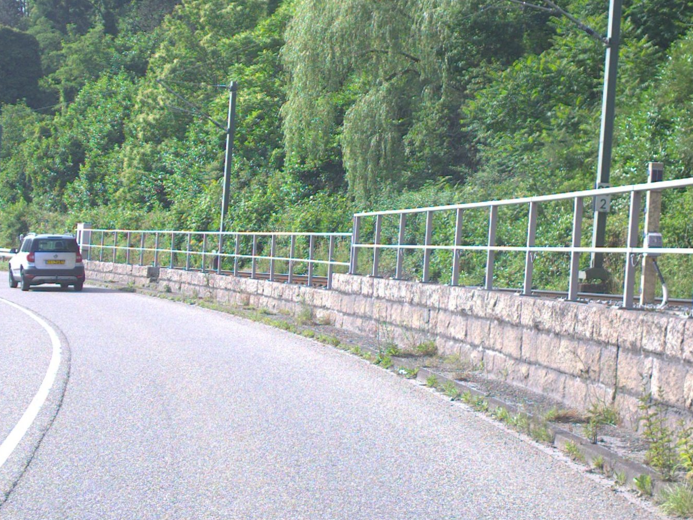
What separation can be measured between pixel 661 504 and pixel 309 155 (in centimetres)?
6007

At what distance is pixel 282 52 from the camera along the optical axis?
256ft

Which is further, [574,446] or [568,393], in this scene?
[568,393]

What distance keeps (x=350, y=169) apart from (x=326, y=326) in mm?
38418

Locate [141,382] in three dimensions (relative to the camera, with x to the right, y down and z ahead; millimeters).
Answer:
(-2233, 1324, 19304)

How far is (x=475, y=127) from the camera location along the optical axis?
6059 cm

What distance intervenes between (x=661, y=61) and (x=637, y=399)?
37.3 meters

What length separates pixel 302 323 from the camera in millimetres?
31325

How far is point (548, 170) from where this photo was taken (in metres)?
46.3

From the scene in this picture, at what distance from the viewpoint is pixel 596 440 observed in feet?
42.4

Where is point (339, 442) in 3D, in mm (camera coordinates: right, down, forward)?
(-51, 1400, 13734)

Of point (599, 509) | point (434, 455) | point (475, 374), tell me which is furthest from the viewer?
point (475, 374)

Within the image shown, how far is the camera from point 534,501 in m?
10.6

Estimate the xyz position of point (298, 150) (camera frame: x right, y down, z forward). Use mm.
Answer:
(-2090, -4740, 77494)

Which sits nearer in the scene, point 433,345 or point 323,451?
point 323,451

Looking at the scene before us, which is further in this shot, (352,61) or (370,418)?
(352,61)

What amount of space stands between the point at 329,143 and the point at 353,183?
3395 millimetres

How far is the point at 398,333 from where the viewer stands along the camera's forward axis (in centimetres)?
2282

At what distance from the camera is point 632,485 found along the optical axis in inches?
445

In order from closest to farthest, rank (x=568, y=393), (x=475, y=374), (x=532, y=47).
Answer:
(x=568, y=393) < (x=475, y=374) < (x=532, y=47)

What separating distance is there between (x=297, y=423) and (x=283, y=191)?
52.6m

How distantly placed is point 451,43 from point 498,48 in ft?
7.06

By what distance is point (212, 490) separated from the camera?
1095 centimetres
